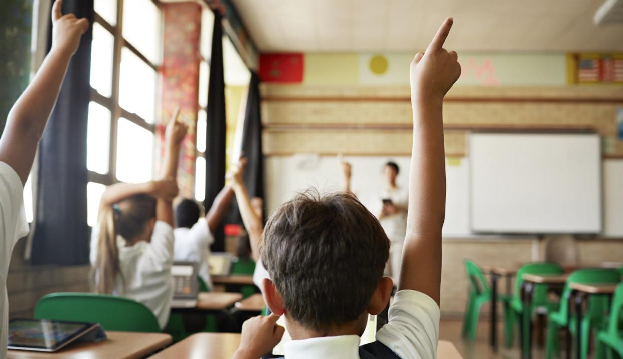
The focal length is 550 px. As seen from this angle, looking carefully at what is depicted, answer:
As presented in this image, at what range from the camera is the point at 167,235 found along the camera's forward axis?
2.29 metres

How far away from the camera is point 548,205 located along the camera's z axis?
722 centimetres

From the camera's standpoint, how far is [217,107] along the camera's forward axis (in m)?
5.39

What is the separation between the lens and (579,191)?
7.19 metres

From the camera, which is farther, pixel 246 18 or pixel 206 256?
pixel 246 18

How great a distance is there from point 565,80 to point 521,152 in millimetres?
1172

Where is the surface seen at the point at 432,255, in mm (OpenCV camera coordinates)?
(194, 123, 880)

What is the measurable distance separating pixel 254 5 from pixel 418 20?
190 centimetres

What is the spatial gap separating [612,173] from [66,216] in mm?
6854

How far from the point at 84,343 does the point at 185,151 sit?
4.01 m

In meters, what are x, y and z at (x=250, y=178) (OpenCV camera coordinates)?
(-0.81, -0.01, 7.23)

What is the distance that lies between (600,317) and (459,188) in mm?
3695

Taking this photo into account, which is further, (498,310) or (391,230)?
(498,310)

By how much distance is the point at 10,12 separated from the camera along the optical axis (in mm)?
2395

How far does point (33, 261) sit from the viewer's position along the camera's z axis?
2635 millimetres

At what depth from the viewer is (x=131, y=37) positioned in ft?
15.8

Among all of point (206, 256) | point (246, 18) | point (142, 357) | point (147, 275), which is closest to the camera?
point (142, 357)

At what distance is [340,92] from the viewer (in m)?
7.55

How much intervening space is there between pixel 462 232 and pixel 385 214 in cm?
219

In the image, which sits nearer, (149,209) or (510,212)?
(149,209)

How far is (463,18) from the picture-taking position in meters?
6.28

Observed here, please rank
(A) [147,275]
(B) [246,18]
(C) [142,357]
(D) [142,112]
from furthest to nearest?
(B) [246,18] → (D) [142,112] → (A) [147,275] → (C) [142,357]

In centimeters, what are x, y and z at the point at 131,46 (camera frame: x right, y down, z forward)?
(-150, -111, 458)
